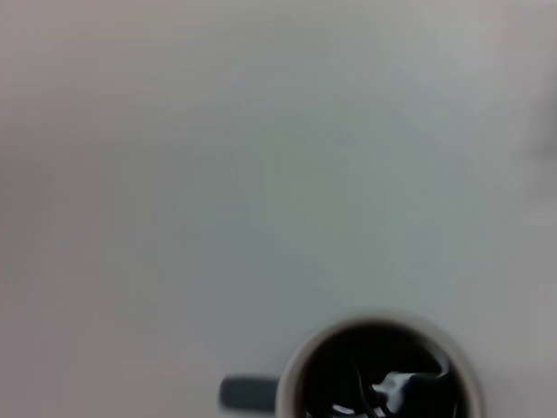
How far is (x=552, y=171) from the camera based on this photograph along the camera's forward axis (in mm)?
318

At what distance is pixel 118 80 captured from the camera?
412 mm

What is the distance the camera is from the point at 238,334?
0.332 m

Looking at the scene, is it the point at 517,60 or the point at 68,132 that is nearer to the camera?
the point at 517,60

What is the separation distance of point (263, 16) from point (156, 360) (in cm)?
24.6

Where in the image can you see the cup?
(381, 376)

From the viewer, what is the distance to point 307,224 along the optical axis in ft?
1.124

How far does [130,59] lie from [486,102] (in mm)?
251

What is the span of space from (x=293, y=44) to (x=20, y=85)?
0.710ft

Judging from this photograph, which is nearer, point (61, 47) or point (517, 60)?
point (517, 60)

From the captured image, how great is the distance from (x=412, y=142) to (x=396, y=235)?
0.060 m

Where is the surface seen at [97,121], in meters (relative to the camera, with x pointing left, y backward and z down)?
(0.131, -0.405, -0.063)

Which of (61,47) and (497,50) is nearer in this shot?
(497,50)

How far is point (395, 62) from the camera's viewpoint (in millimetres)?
363

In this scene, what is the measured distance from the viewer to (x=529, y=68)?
34.0 centimetres

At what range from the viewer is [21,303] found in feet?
1.222

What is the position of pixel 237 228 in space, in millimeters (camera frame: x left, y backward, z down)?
(26, -353, 13)

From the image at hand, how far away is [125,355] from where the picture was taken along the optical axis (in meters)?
0.345
